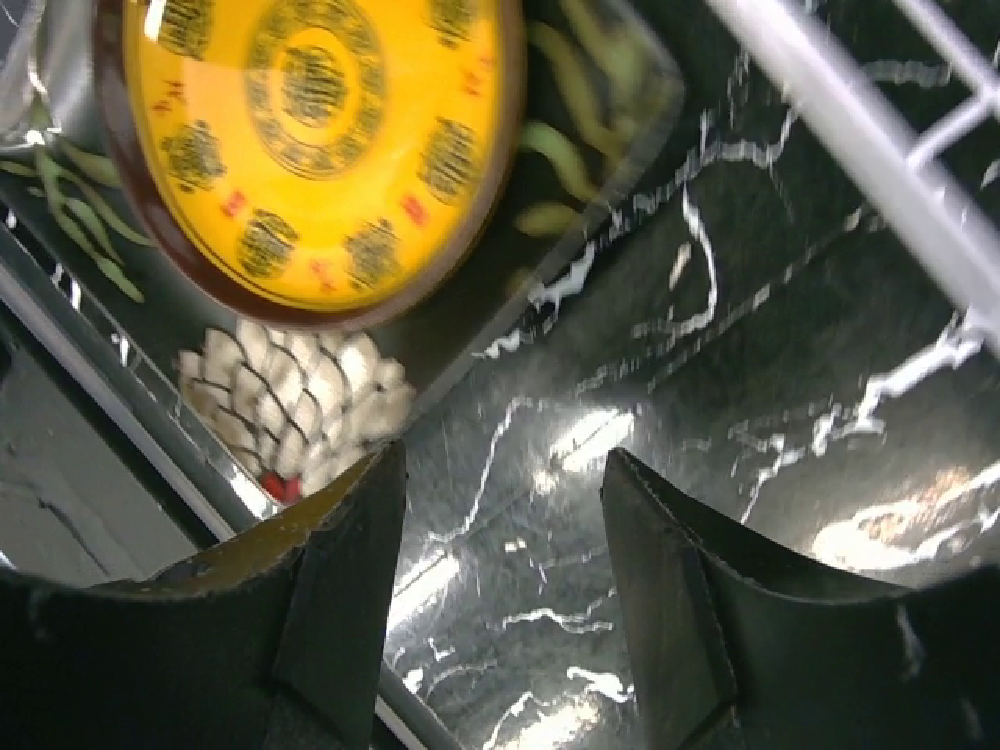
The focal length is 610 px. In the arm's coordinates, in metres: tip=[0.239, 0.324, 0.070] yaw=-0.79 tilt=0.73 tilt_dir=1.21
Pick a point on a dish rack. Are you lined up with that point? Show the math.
Dish rack: at (891, 160)
Spot straight below the gripper: (563, 404)
Gap right in the image ≈ 0.087 m
Gap up in the image ≈ 0.072 m
Image right, in the arm's axes = (cos(yaw), sin(yaw)) = (cos(-0.79), sin(-0.79)) = (0.704, -0.710)
Image up, in the arm's axes = (-sin(yaw), cos(yaw)) = (0.710, 0.704)
Move = gap right · image right + gap up · image up = 0.087 · (0.704, -0.710) + 0.072 · (0.710, 0.704) = (0.112, -0.011) m
Target = tip + move = (0.239, 0.324) + (0.112, -0.011) = (0.351, 0.313) m
Distance to move = √(0.112² + (-0.011)²) = 0.113 m
Lined up (within 0.02 m)? 0.113 ≥ 0.02, so no
